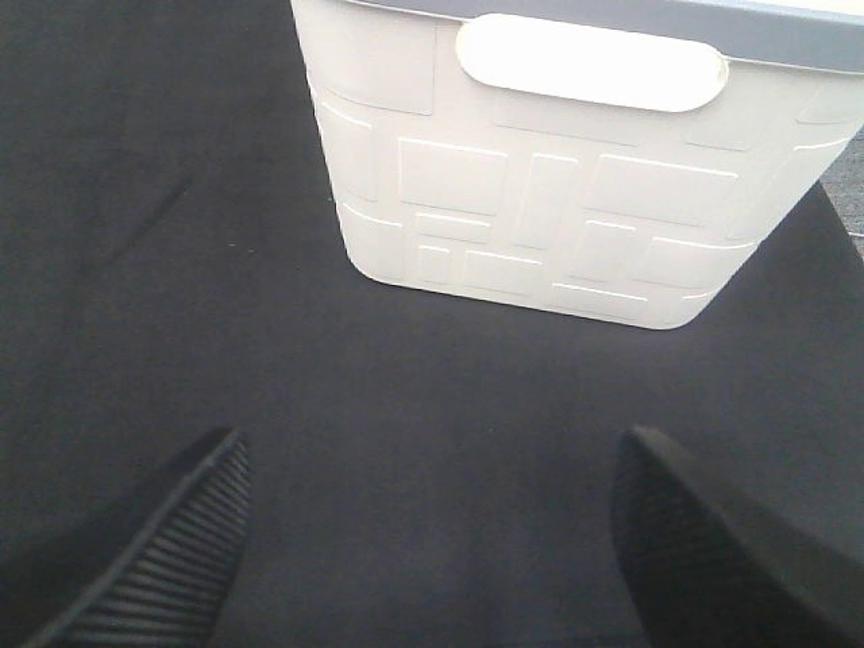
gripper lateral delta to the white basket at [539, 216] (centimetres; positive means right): 5.4
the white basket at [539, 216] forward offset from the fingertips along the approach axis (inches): 8.0
